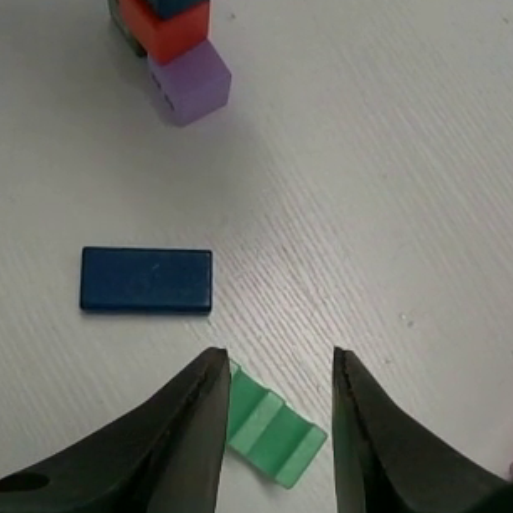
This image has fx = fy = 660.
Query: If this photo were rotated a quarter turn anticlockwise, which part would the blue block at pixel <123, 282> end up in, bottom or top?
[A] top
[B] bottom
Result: [B]
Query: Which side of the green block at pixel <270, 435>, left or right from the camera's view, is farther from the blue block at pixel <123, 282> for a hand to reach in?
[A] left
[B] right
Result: [B]
